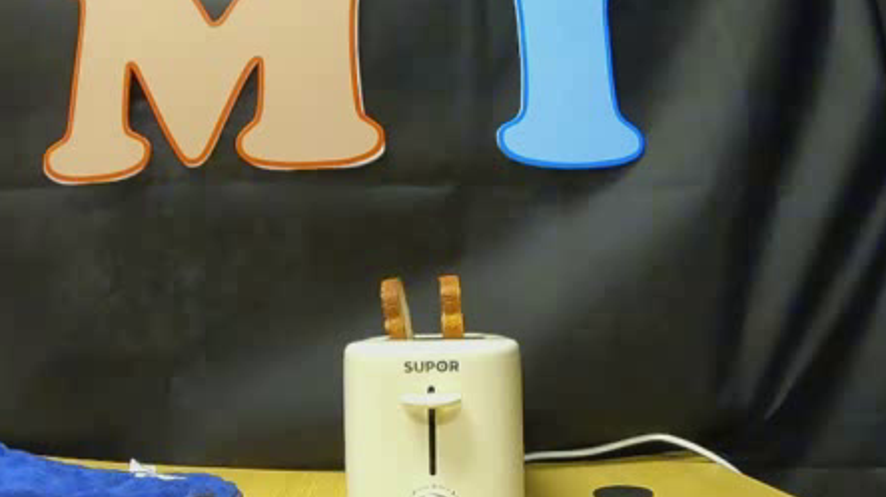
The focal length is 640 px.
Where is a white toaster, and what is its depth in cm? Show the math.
Position in the image: (434, 420)
Opposite edges: (346, 446), (522, 440)
Apparent size = sqrt((522 - 346)^2 + (446 - 440)^2) = 176 px
Real size: about 12.2 cm
Depth = focal length * real size / apparent size = 640 * 12.2 / 176 = 44.4 cm
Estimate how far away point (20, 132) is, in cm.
62.8
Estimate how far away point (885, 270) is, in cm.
60.1
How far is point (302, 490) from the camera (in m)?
0.623
